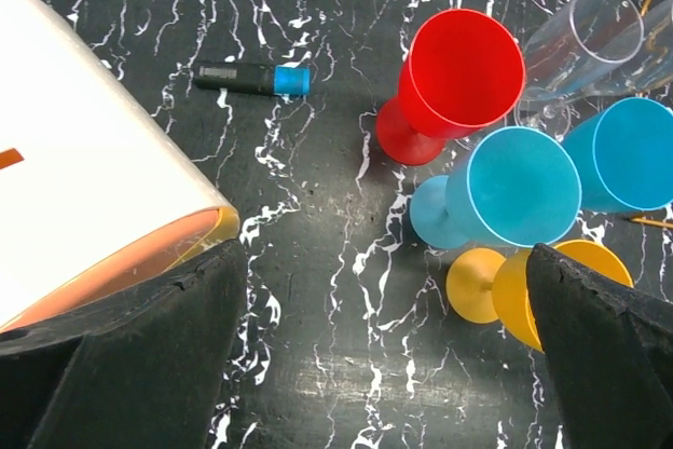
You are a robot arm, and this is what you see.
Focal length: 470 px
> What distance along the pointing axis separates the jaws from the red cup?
approximately 23.1 cm
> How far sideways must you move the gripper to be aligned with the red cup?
right by 5.8 cm
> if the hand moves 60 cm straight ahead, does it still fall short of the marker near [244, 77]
no
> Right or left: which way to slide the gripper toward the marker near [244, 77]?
left
